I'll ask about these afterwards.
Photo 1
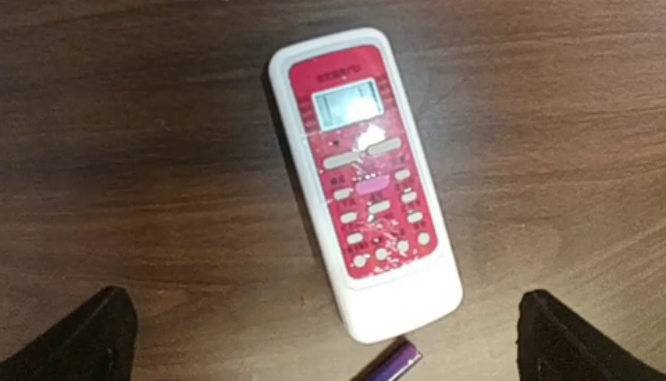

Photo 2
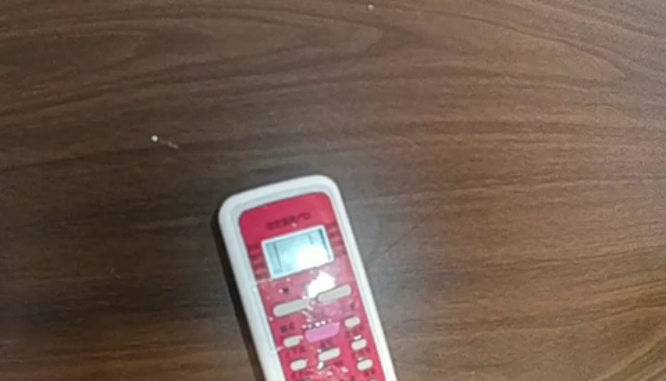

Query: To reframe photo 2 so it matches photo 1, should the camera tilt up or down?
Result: down
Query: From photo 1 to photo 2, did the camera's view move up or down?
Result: up
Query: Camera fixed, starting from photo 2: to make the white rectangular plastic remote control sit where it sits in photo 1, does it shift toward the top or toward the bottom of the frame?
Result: toward the top
